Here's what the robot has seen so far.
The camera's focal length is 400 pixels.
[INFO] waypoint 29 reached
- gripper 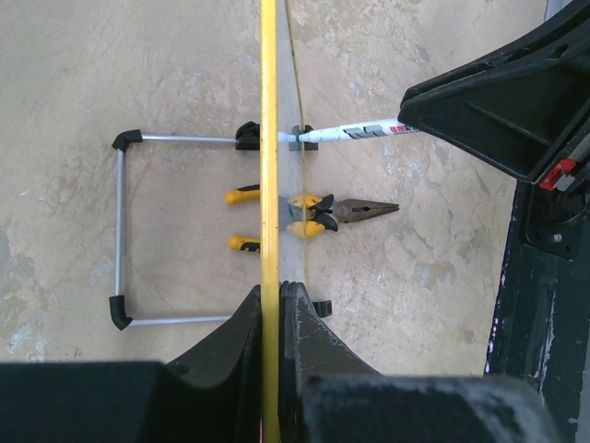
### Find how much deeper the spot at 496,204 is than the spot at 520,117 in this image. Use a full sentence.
The offset in depth of the spot at 496,204 relative to the spot at 520,117 is 21.4cm.

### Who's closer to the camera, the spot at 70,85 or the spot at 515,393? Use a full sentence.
Of the two, the spot at 70,85 and the spot at 515,393, the one nearest the camera is the spot at 515,393.

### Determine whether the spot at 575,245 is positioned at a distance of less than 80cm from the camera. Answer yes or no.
Yes

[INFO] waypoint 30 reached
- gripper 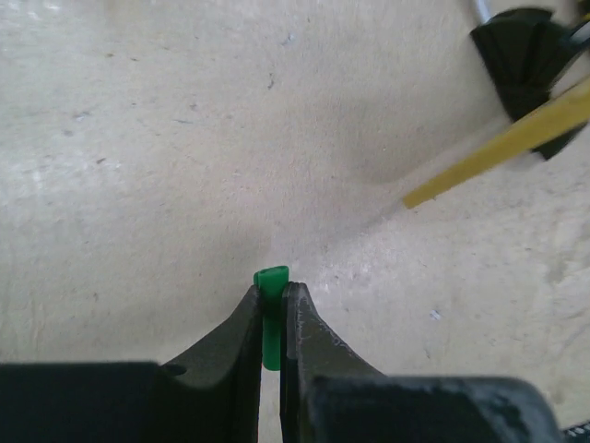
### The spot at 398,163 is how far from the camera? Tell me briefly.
Measured from the camera, the spot at 398,163 is 19.0cm away.

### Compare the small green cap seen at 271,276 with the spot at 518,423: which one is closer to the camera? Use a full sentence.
The nearer to the camera, of the small green cap seen at 271,276 and the spot at 518,423, is the spot at 518,423.

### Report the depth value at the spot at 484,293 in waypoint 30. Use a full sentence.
In camera coordinates, the spot at 484,293 in waypoint 30 has a depth of 21.2cm.

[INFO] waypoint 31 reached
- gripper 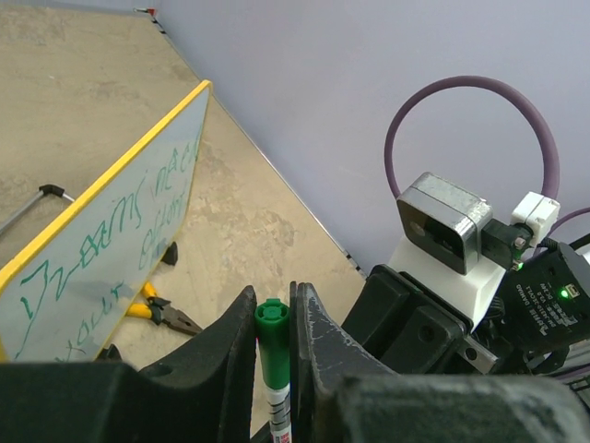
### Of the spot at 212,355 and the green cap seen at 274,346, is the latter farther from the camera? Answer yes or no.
Yes

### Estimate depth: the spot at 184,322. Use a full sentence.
From where the picture was taken, the spot at 184,322 is about 46.3cm away.

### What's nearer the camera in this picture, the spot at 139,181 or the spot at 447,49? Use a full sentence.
Between the spot at 139,181 and the spot at 447,49, the one closer to the camera is the spot at 139,181.

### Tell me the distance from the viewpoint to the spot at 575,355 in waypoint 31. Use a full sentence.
The range from the camera to the spot at 575,355 in waypoint 31 is 56.9cm.

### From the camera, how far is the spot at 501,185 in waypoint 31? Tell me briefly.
The spot at 501,185 in waypoint 31 sits 63.3cm from the camera.

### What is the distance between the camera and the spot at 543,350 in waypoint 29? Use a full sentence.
From the lens, the spot at 543,350 in waypoint 29 is about 39.0cm away.

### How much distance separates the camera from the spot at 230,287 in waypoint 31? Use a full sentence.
The distance between the lens and the spot at 230,287 in waypoint 31 is 54.7cm.

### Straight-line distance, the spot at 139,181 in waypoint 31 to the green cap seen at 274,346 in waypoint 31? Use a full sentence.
The distance from the spot at 139,181 in waypoint 31 to the green cap seen at 274,346 in waypoint 31 is 22.4cm.

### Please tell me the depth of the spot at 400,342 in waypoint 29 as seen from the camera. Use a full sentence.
From the look of it, the spot at 400,342 in waypoint 29 is 35.9cm from the camera.

